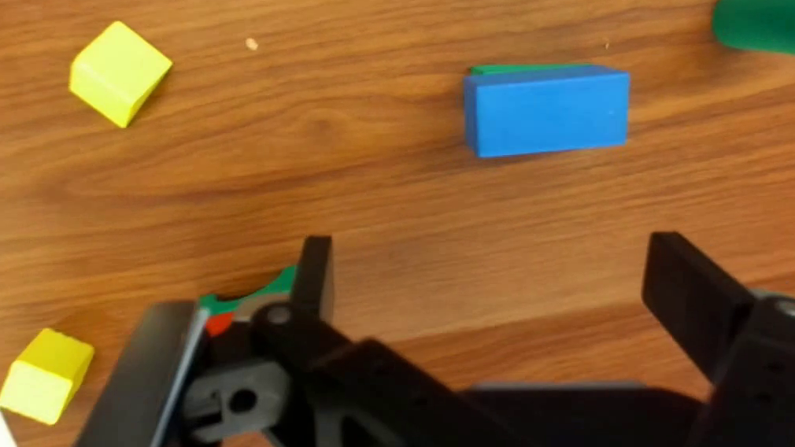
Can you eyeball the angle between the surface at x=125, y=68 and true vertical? Approx. 52°.
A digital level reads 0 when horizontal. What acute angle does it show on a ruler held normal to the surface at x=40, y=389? Approx. 85°.
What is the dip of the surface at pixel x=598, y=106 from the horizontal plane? Approx. 1°.
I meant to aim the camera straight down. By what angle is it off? Approx. 22°.
